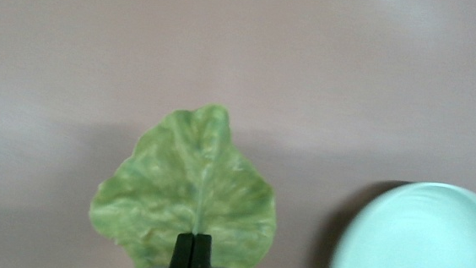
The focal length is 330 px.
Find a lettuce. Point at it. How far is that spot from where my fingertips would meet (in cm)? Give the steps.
Where the fingertips would meet: at (193, 263), depth: about 16.4 cm
Lettuce: at (186, 180), depth: about 15.7 cm
Ahead = object depth - fingertip depth = 15.7 - 16.4 = -0.7 cm
Right of the fingertips: about -0.3 cm
Down from the fingertips: about -4.3 cm
Distance = sqrt(ahead^2 + right^2 + down^2) = sqrt((-0.7)^2 + (-0.3)^2 + (-4.3)^2) = 4.4 cm
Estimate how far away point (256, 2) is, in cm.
30.4
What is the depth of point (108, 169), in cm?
28.1
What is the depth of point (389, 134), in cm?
32.5
